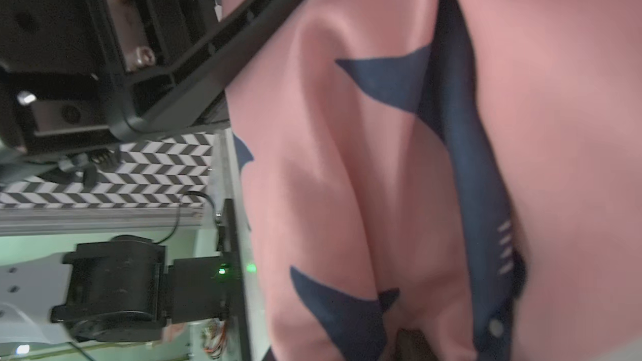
Tell me whether the shorts @ 579,96 is left or right of the end effector.

Should be right.

wrist cam says up or down from the tool axis for the shorts @ 579,96?

Should be up.

